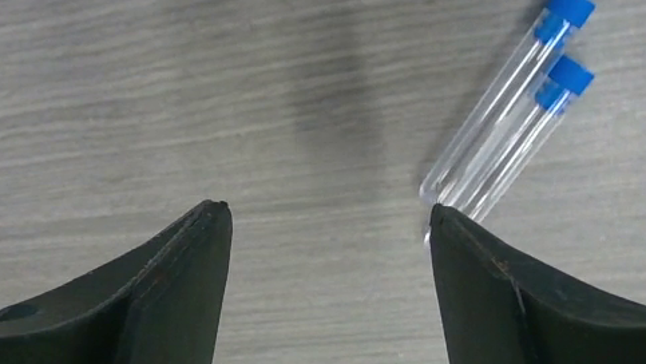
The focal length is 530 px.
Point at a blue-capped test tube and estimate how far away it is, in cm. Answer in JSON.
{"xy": [567, 11], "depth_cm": 15.7}
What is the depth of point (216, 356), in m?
0.230
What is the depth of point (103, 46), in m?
0.186
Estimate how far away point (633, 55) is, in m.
0.170
